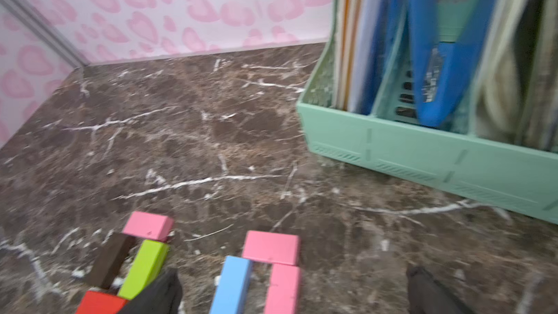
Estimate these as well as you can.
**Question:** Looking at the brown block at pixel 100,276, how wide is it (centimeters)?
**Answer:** 3.5 centimeters.

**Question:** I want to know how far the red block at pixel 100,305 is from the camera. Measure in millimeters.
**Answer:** 267 millimeters.

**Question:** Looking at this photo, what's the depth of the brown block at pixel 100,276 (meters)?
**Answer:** 0.286 meters.

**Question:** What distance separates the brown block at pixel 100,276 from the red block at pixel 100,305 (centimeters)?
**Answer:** 3.3 centimeters.

